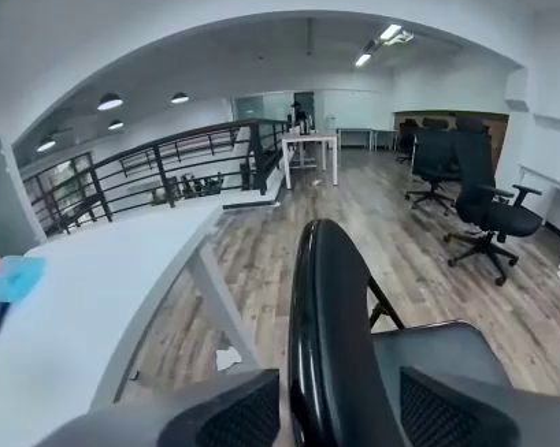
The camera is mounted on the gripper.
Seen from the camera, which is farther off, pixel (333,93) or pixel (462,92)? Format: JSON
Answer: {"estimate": "pixel (333,93)"}
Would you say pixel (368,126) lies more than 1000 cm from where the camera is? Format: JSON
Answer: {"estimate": false}
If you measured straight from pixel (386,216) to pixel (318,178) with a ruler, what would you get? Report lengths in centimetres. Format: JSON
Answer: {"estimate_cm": 182}
